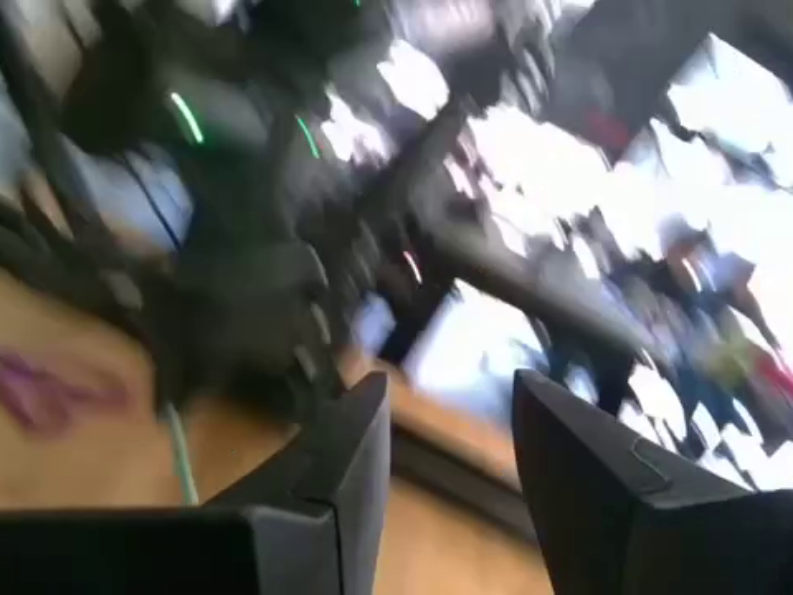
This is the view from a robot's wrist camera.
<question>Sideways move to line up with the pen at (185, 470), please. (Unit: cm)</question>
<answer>Around 16.5 centimetres to the left.</answer>
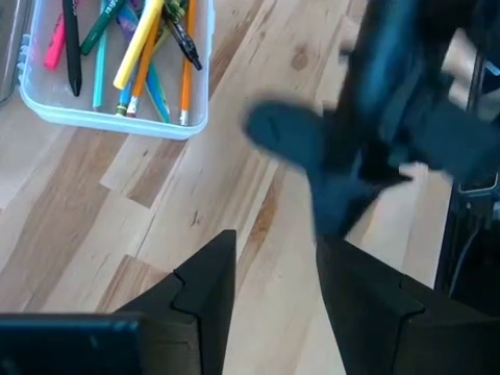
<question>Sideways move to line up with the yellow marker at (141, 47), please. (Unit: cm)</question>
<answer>Around 9.9 centimetres to the left.</answer>
